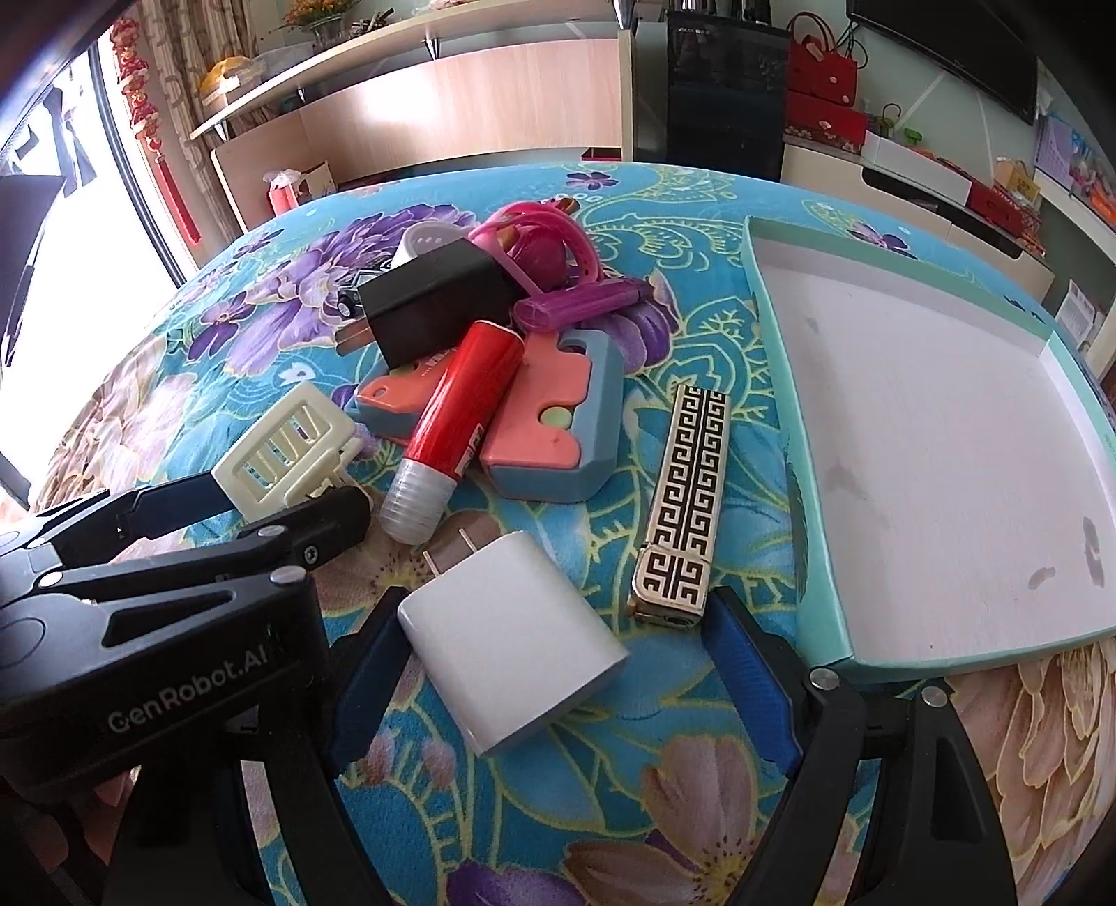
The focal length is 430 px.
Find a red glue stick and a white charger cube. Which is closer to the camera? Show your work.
Red glue stick: at (447, 435), depth ≈ 12.6 cm
White charger cube: at (509, 643), depth ≈ 8.9 cm
Comparison: 8.9 < 12.6
Answer: white charger cube
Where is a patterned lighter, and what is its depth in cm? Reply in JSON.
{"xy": [676, 555], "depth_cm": 10.7}
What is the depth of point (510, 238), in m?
0.179
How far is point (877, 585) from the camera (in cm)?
10.5
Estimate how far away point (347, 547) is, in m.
0.123
